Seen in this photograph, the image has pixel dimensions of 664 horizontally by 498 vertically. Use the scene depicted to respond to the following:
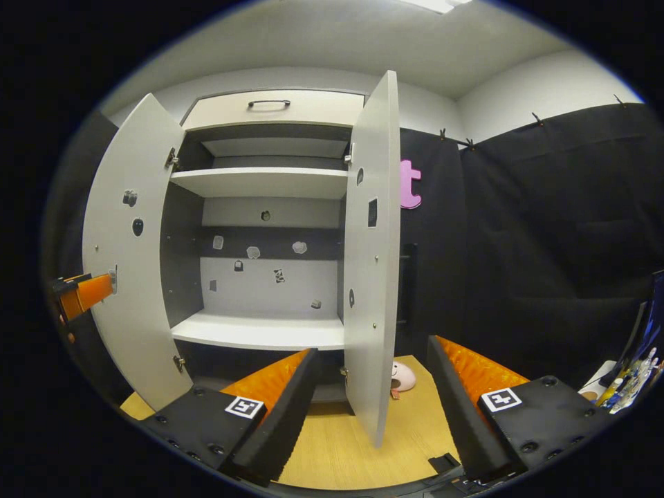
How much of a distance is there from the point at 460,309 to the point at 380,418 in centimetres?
106.7

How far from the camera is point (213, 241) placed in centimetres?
77.1

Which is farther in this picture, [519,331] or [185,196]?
[519,331]

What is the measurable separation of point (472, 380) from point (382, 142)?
0.319 metres

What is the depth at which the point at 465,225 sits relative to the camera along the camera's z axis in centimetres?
111.5

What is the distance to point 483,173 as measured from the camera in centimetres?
106.9

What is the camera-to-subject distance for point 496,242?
0.993m

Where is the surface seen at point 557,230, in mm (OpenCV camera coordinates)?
(1024, -111, 618)

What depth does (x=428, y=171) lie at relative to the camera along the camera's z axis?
1.102 meters

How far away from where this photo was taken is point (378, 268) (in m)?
0.275

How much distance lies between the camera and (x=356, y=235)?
40.0 centimetres

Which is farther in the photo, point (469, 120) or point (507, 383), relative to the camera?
point (469, 120)

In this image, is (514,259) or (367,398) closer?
(367,398)

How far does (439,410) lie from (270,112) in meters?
1.178

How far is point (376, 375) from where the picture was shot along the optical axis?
0.267m

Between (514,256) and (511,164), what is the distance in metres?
0.607

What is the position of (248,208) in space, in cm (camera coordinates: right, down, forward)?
(-32.2, -17.3, 79.2)
